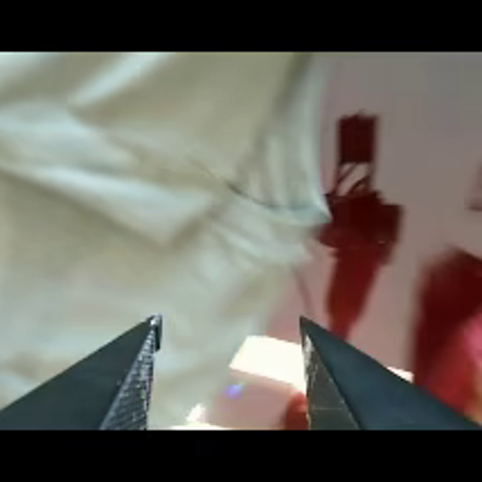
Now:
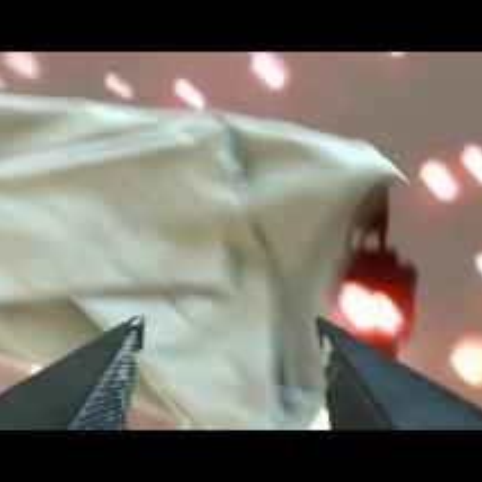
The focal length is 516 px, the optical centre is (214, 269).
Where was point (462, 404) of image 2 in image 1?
on the gripper
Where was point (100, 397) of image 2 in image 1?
on the gripper
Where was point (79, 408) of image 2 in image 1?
on the gripper
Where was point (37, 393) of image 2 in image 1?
on the gripper
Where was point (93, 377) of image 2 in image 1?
on the gripper
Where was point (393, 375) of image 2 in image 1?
on the gripper
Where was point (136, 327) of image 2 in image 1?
on the gripper
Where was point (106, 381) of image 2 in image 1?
on the gripper
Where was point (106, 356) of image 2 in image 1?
on the gripper
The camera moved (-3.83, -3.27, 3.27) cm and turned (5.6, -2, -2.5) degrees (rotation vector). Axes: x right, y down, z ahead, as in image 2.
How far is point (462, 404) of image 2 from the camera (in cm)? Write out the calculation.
Same point in image 1: it moves with the camera, so can't triangulate
Depth by eye ≈ 11.0 cm
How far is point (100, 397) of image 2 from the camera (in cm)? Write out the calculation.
Same point in image 1: it moves with the camera, so can't triangulate
Depth by eye ≈ 12.5 cm
